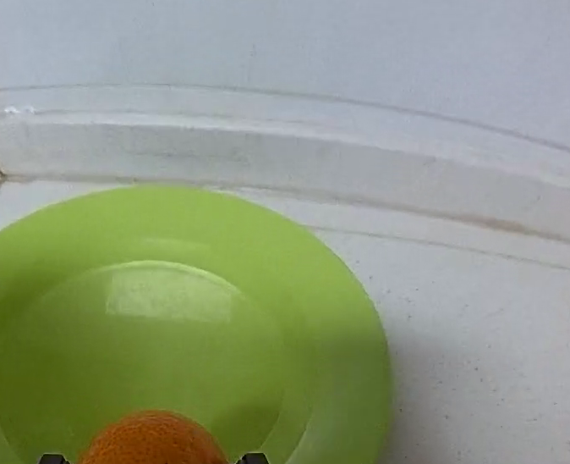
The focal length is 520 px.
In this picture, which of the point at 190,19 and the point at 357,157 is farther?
the point at 357,157

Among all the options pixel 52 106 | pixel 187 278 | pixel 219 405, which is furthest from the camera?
pixel 52 106

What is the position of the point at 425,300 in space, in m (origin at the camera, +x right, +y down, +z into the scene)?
(0.078, 0.034, 0.278)

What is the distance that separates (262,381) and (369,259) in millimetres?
108

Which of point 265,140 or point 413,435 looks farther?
point 265,140

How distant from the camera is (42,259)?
0.808ft

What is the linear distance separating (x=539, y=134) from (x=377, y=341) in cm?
19.1

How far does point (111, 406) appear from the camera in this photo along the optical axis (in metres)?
0.199

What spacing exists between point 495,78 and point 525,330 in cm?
14.4

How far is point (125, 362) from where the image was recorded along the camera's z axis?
0.216 m

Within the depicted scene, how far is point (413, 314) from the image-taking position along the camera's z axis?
10.58 inches

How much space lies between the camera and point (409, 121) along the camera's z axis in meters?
0.310

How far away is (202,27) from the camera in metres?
0.277

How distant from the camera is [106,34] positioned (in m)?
0.276

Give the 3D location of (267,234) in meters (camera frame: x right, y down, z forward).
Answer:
(-0.009, 0.001, 0.272)

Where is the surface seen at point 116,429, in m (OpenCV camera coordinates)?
(-0.037, 0.044, 0.106)

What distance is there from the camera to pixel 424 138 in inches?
12.30

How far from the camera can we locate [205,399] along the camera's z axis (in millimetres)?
209

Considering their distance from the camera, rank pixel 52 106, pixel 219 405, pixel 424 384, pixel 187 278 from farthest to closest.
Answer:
pixel 52 106 → pixel 187 278 → pixel 424 384 → pixel 219 405

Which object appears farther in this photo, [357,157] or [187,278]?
[357,157]

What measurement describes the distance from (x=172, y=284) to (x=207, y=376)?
57 millimetres

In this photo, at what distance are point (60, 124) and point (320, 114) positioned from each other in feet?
0.520

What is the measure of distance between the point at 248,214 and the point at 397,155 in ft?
0.333
